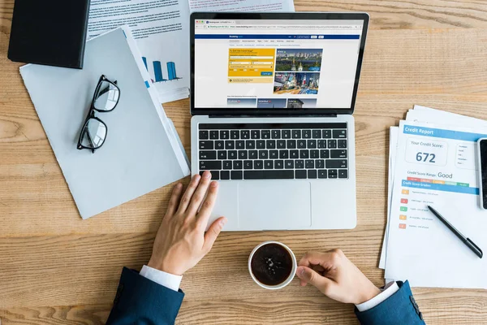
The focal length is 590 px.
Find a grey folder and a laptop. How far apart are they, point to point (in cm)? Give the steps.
Grey folder: at (127, 125), depth ≈ 107.3 cm
Laptop: at (277, 116), depth ≈ 107.3 cm
Offset across the image ≈ 27.5 cm
Depth offset = 107.3 - 107.3 = 0.0 cm
Total distance = sqrt(offset across the image^2 + depth offset^2) = sqrt(27.5^2 + 0.0^2) = 27.5 cm
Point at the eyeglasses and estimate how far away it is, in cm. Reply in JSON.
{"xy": [100, 106], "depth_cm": 106.6}
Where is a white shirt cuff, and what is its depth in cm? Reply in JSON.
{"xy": [379, 296], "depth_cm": 104.9}
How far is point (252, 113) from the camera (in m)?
1.064
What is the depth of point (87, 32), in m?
1.066
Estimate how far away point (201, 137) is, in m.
1.067
